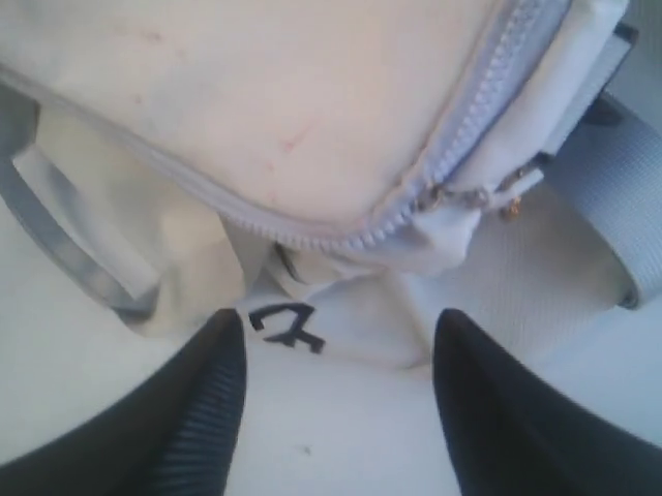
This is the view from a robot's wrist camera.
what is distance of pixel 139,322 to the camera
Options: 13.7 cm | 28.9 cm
28.9 cm
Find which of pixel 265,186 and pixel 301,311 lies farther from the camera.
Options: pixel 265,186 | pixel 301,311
pixel 301,311
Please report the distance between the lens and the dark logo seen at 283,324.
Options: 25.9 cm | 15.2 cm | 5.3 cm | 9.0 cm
25.9 cm
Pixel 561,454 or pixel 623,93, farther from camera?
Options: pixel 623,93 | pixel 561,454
pixel 623,93
